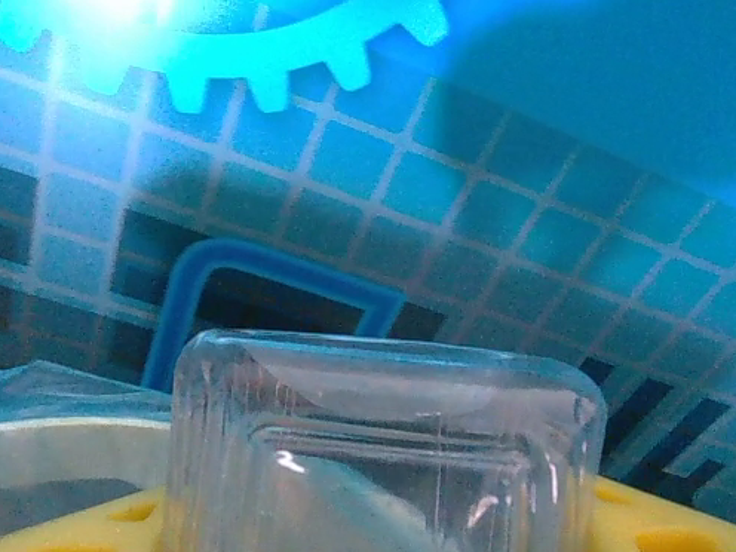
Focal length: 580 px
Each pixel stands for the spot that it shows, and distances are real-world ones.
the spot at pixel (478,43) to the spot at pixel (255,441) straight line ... 218 mm
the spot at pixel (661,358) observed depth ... 337 mm
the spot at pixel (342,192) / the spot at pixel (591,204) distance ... 120 mm
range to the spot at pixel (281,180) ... 273 mm
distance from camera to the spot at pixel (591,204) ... 284 mm
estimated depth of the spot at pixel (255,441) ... 68 mm
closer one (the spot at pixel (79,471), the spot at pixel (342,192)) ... the spot at pixel (79,471)
